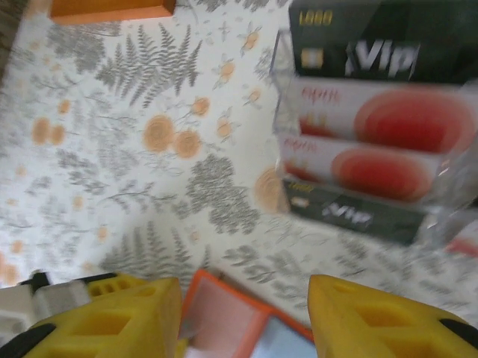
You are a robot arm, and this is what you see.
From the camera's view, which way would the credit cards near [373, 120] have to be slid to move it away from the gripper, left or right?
Right.

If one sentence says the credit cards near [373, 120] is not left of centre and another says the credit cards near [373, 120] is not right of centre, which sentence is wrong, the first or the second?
The second.

